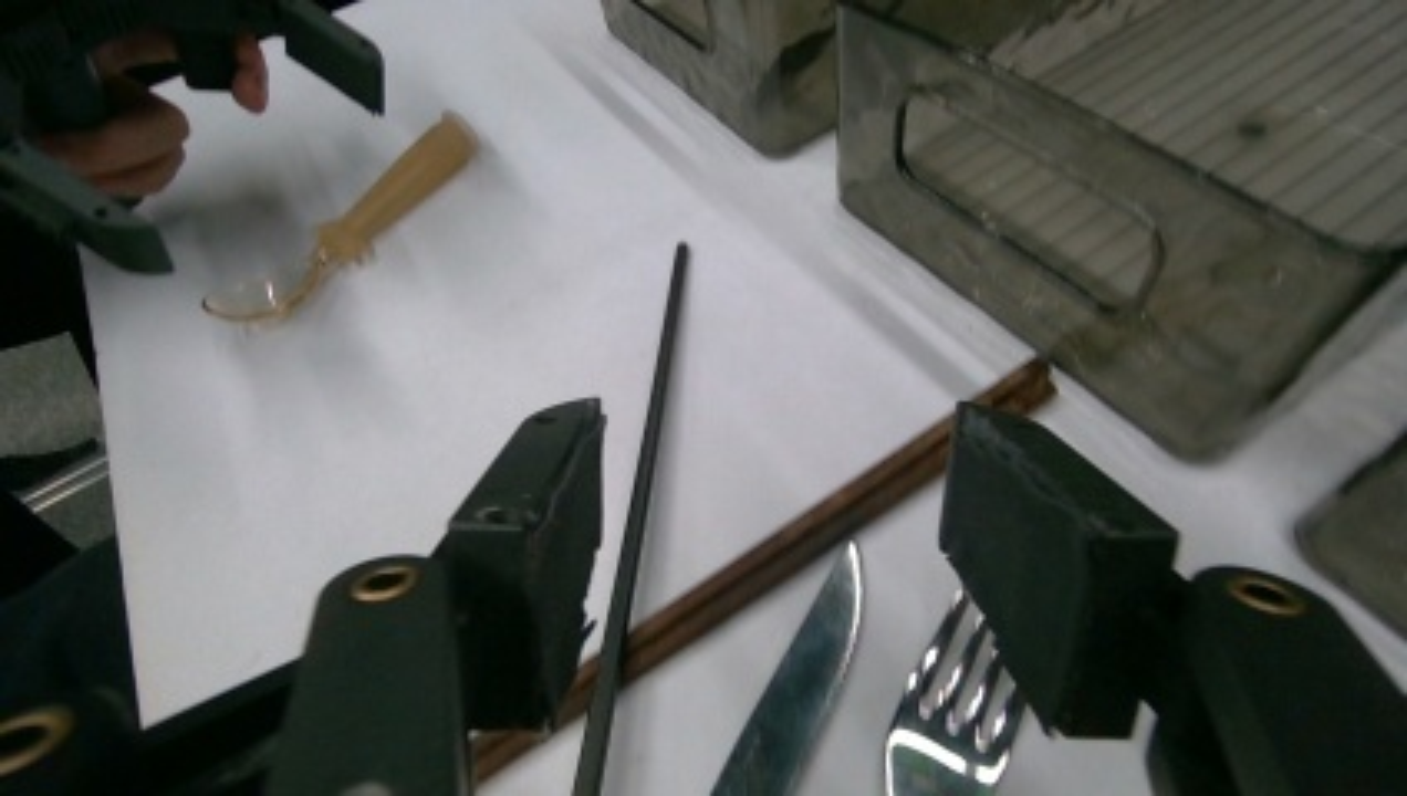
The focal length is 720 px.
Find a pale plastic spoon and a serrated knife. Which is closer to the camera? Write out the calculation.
Pale plastic spoon: pixel (260, 300), depth: about 27.4 cm
Serrated knife: pixel (774, 744), depth: about 16.2 cm
Depths: 16.2 < 27.4
Closer: serrated knife
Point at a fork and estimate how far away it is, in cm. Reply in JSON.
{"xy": [954, 724], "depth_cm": 16.0}
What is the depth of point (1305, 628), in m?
0.062
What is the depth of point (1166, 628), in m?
0.070
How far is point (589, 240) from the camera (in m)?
0.278
